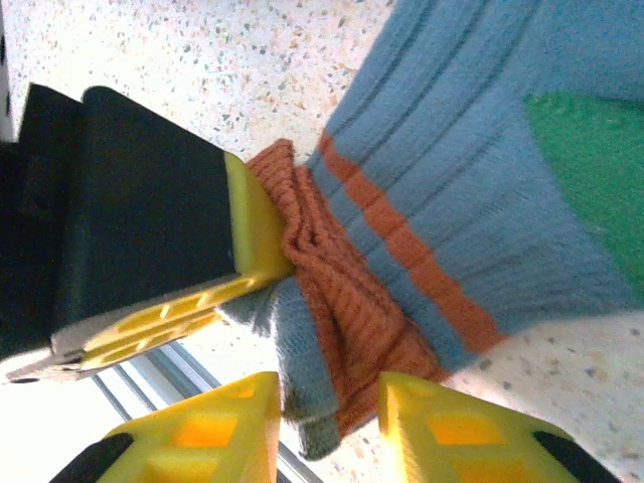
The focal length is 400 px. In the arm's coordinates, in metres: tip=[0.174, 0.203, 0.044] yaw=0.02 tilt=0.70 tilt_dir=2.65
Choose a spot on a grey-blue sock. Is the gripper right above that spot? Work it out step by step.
Grey-blue sock: at (453, 150)
Going straight down, the gripper lands at: (369, 364)
Offset right in the image: about 0.017 m
Offset up in the image: about 0.057 m
Image right, in the arm's axes = (cos(yaw), sin(yaw)) = (cos(0.02), sin(0.02)) = (1.000, 0.020)
Image up, in the arm's axes = (-sin(yaw), cos(yaw)) = (-0.020, 1.000)
Move = offset right * image right + offset up * image up = 0.017 * (1.000, 0.020) + 0.057 * (-0.020, 1.000) = (0.016, 0.057) m
Target = tip + move = (0.174, 0.203) + (0.016, 0.057) = (0.190, 0.260) m
Length of the move = sqrt(0.016^2 + 0.057^2) = 0.059 m
Lined up (within 0.02 m)? 0.059 >= 0.02, so no
